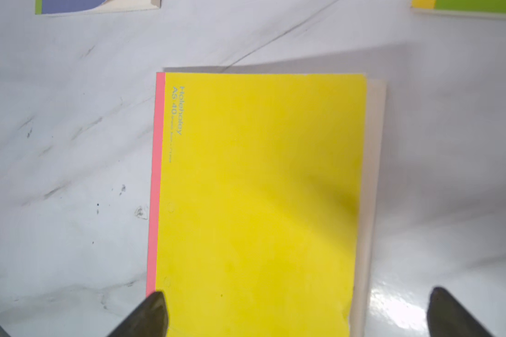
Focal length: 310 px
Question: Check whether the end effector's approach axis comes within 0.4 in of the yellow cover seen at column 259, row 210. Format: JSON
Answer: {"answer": false}

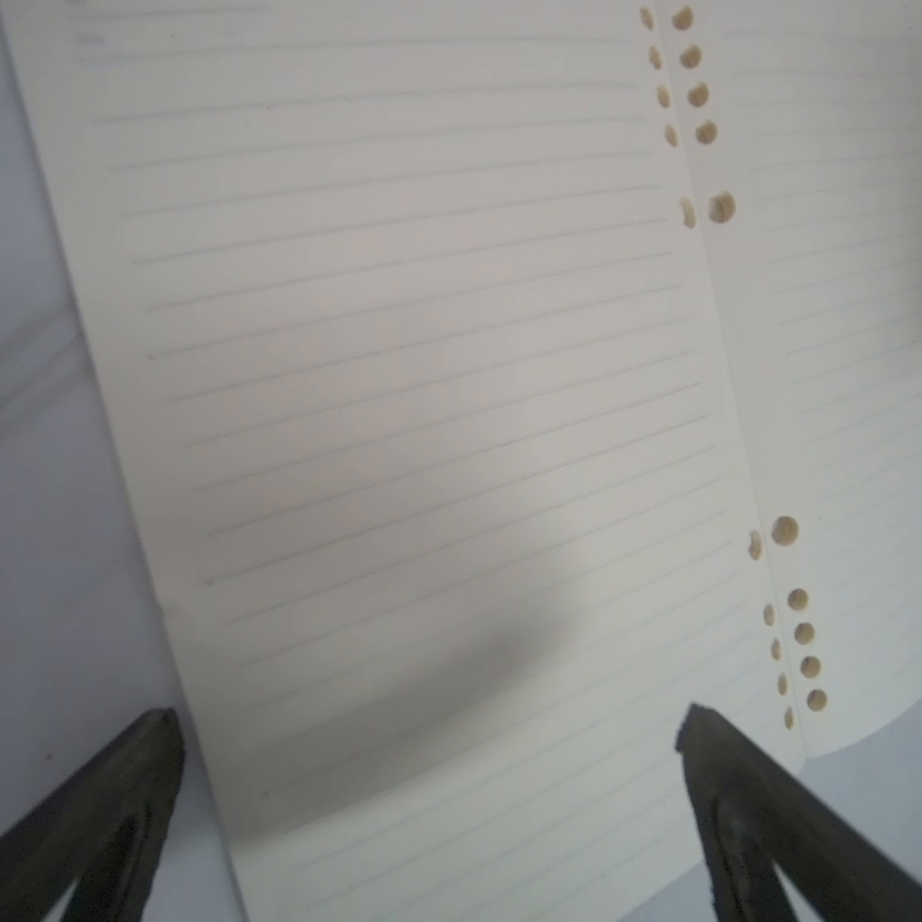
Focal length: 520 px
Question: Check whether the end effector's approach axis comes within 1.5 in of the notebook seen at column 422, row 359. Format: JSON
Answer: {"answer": false}

